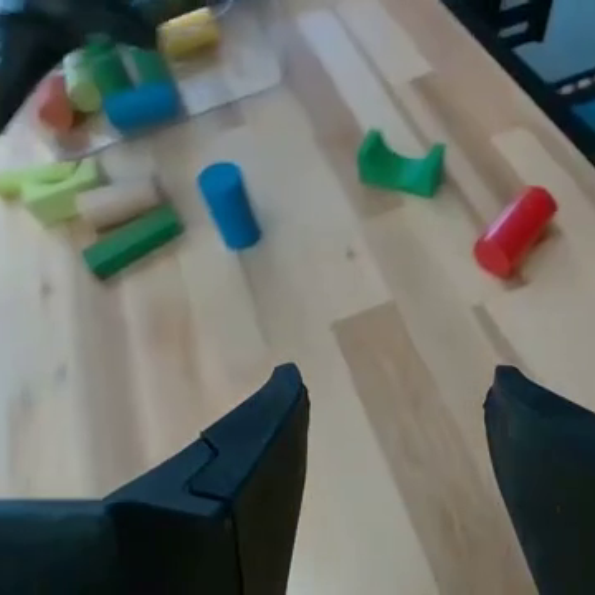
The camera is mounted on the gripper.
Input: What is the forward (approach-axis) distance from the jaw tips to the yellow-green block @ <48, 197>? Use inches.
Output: The yellow-green block @ <48, 197> is 12.6 inches ahead.
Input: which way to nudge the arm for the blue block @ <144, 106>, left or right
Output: I'd say left.
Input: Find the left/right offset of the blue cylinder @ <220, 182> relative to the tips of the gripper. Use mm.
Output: Approximately 94 millimeters left.
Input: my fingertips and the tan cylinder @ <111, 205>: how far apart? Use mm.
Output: About 367 millimeters.
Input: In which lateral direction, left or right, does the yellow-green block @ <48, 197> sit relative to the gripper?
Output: For the yellow-green block @ <48, 197>, it's left.
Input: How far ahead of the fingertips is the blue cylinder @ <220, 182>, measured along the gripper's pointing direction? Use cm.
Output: Still 26.3 centimeters.
